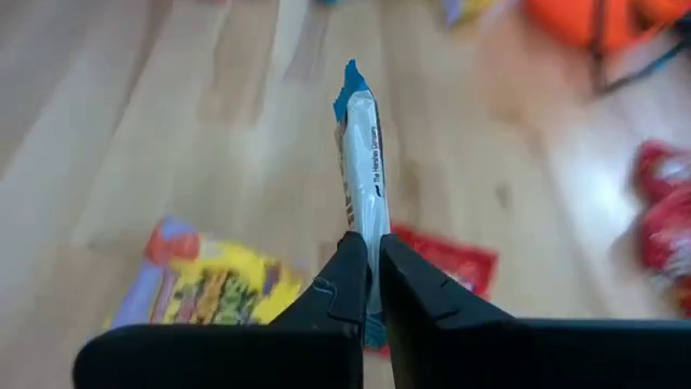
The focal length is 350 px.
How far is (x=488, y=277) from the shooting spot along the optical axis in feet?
0.656

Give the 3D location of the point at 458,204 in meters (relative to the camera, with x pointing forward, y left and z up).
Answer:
(0.232, -0.076, -0.008)

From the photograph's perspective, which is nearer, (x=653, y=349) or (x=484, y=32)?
(x=653, y=349)

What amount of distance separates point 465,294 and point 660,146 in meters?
0.318

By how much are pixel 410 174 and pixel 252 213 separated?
0.107m

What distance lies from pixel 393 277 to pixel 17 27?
32.8 cm

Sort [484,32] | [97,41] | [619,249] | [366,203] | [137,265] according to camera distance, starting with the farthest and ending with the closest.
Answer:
[484,32] → [97,41] → [619,249] → [137,265] → [366,203]

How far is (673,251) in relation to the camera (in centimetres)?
22.1

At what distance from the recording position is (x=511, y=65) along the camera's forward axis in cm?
32.4

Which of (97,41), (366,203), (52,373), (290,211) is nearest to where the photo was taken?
(366,203)

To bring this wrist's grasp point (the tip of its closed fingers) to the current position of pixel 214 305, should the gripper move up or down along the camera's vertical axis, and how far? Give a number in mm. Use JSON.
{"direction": "down", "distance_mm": 36}

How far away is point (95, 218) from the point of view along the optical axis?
0.188 meters

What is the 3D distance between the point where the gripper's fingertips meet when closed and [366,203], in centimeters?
1.5

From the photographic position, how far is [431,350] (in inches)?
2.41

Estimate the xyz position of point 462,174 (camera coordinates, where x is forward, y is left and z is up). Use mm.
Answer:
(247, -83, 12)

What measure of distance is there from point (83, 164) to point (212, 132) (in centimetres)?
7.5

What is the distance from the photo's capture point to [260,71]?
0.267m

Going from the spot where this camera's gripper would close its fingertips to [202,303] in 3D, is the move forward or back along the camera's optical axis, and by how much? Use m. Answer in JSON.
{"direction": "forward", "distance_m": 0.058}

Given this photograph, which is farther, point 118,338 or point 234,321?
point 234,321

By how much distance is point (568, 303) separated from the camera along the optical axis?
0.208m

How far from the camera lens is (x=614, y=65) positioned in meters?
0.353

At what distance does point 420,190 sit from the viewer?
233 millimetres

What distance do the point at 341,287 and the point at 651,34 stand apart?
0.424 m

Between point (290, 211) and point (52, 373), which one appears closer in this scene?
point (52, 373)

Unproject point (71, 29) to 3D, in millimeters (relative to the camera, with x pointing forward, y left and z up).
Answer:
(258, 202, 120)

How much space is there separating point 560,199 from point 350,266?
0.228 metres

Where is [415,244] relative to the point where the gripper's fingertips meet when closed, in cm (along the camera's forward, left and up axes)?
(9.2, -3.0, -1.2)
